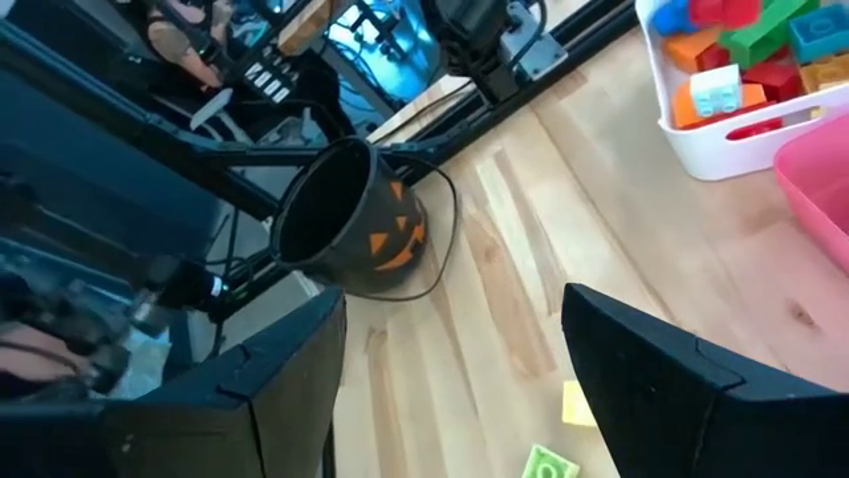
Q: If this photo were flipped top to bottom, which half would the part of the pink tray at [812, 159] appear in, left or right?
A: Right
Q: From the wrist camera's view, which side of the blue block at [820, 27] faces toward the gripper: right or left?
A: Left
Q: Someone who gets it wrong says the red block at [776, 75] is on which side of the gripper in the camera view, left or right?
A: Left
